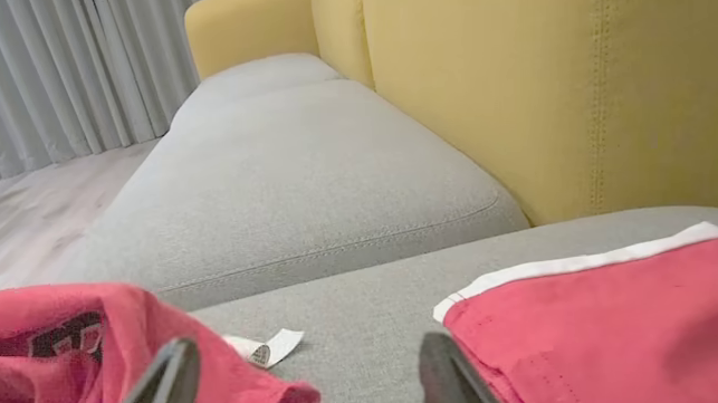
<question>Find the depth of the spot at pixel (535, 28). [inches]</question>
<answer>22.9in</answer>
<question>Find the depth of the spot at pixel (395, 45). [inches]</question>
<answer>47.9in</answer>
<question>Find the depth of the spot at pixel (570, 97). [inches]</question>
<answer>21.9in</answer>
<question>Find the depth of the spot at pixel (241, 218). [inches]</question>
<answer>24.4in</answer>
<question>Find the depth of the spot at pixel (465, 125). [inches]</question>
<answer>32.1in</answer>
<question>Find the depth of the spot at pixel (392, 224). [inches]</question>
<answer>22.9in</answer>
